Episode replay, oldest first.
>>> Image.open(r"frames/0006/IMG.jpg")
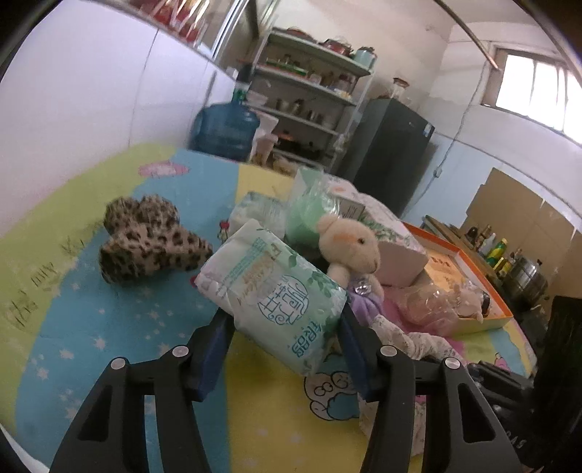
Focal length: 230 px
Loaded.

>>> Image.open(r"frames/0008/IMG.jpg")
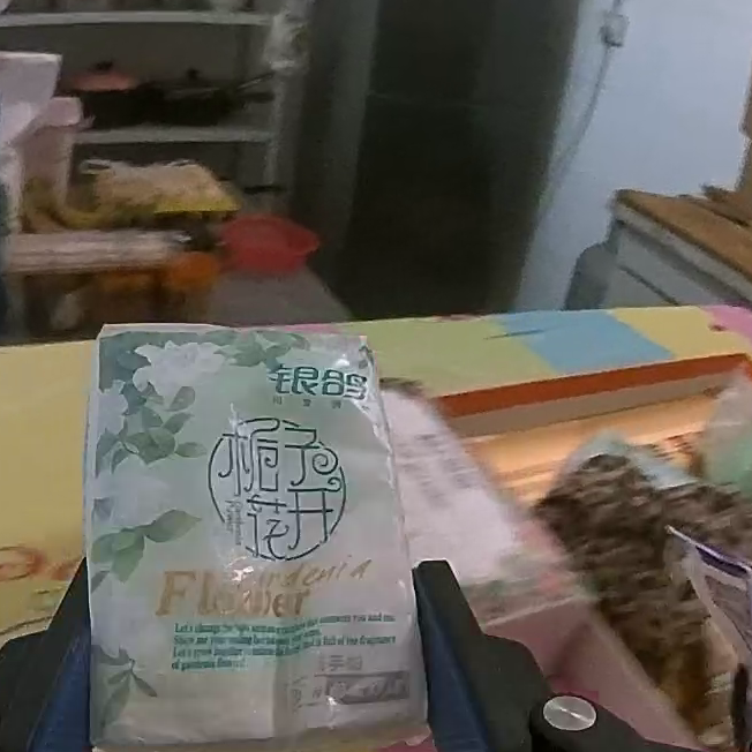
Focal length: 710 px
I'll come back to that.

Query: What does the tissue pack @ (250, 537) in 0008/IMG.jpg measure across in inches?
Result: Approximately 2.0 inches
